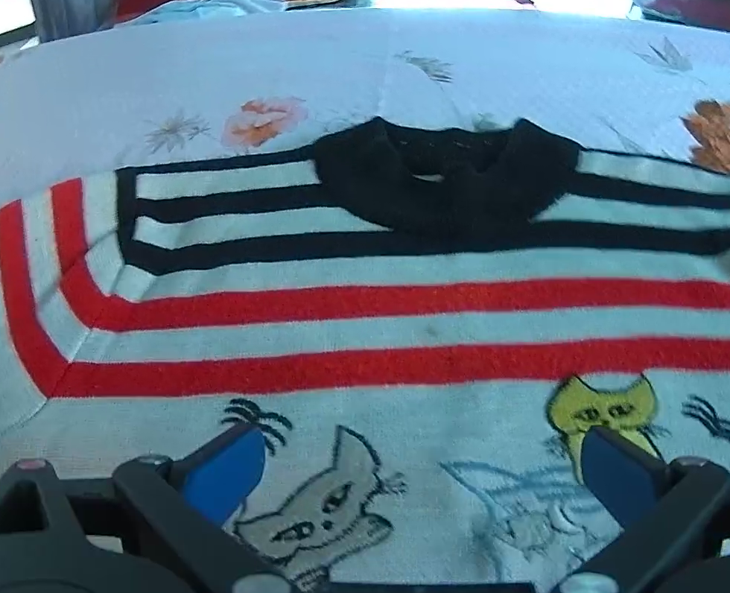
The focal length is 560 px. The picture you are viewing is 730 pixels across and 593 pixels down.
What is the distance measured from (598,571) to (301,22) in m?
0.515

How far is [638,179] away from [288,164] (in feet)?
0.688

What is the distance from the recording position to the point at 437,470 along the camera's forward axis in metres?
0.194

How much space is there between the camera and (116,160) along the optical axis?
13.76 inches

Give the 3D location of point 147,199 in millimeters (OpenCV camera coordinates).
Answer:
(-127, -56, 302)

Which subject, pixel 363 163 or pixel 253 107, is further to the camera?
pixel 253 107

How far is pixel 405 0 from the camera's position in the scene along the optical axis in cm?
126.5

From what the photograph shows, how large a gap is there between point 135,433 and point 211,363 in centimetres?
4.6

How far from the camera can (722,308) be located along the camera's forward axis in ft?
0.759

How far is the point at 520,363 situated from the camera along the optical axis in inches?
8.78

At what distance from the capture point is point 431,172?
0.311 metres

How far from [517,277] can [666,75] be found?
29.4 centimetres

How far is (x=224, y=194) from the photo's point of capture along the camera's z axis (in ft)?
1.003

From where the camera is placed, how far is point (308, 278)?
0.262 m

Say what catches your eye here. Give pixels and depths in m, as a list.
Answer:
- bed [515, 62]: 0.406 m
- little cat sweater [425, 330]: 0.238 m

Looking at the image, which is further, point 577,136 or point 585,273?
point 577,136

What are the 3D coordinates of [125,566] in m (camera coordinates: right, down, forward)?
(-0.032, 0.035, 0.062)

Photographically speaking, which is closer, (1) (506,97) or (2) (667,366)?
(2) (667,366)
